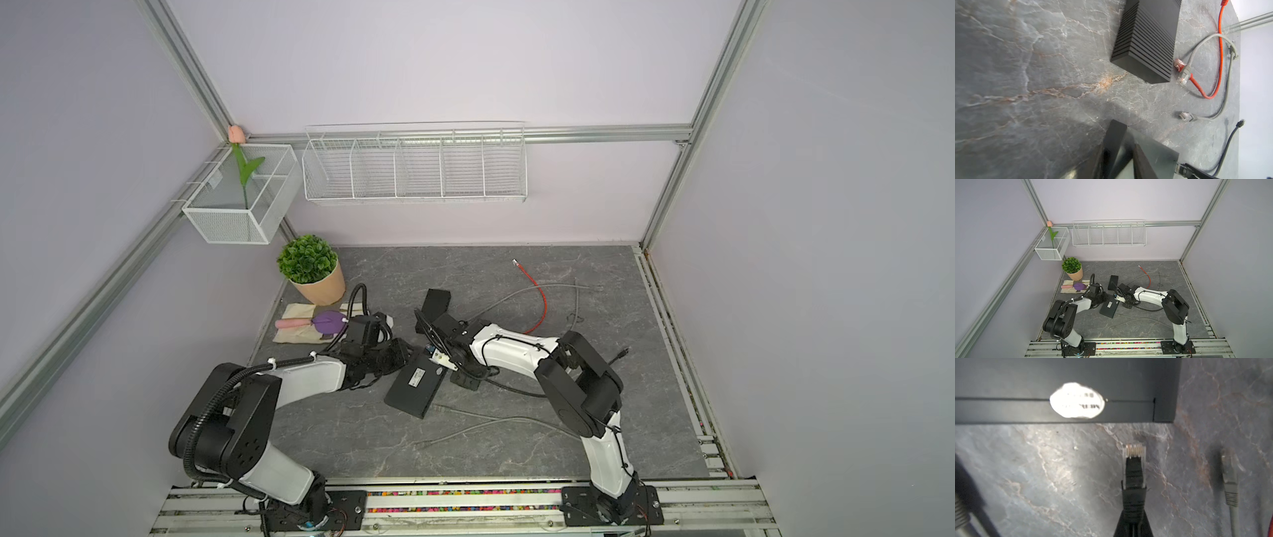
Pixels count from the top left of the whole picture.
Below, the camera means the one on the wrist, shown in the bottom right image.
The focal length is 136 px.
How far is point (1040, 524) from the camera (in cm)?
9.5
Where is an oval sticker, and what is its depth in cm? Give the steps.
Pixel: (1077, 400)
Edges: (1070, 418), (1083, 386)
Size in the image = √((1083 - 1070)² + (418 - 386)²) = 35 px
Actual size ≈ 1.3 cm
Distance = focal length · actual size / size in the image = 136 · 1.3 / 35 = 5.1 cm
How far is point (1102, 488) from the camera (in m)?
0.095
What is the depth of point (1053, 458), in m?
0.083
